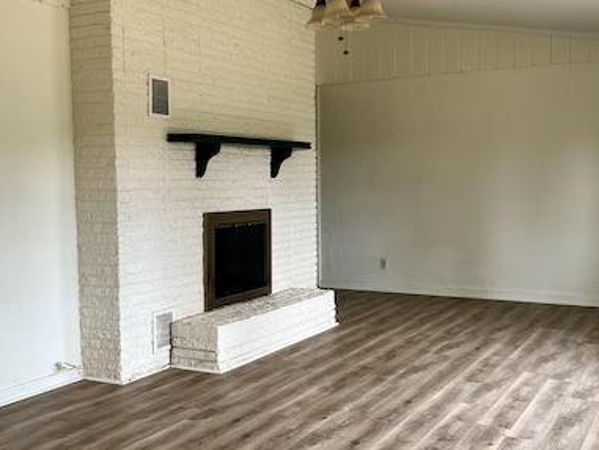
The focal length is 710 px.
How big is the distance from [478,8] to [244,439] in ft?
15.0

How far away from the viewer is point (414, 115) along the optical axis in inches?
316

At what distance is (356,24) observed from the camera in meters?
3.71

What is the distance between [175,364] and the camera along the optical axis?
200 inches

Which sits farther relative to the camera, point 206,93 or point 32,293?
point 206,93

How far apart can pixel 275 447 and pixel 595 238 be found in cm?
493

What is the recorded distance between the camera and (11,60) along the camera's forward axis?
429 centimetres

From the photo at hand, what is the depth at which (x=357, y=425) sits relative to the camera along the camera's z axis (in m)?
3.84

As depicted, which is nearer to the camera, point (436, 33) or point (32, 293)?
point (32, 293)

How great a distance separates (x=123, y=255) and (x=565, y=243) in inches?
186

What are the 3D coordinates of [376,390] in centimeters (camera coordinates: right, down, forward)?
(48, 104, 446)

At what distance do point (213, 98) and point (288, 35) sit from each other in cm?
139

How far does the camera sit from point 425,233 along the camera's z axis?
8.03 m

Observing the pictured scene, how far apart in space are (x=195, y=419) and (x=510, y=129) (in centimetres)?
501

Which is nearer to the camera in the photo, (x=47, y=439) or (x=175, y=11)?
(x=47, y=439)

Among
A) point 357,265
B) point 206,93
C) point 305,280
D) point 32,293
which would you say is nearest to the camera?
point 32,293

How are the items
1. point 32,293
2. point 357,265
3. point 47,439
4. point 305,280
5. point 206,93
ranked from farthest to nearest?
point 357,265
point 305,280
point 206,93
point 32,293
point 47,439

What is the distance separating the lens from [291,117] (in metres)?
6.63

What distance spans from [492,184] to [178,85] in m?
3.89

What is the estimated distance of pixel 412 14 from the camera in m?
7.29

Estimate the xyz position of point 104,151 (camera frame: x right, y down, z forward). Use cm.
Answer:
(-128, -48, 463)

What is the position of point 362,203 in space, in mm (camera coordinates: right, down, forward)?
(738, -248, 8397)

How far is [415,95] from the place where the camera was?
26.2 ft
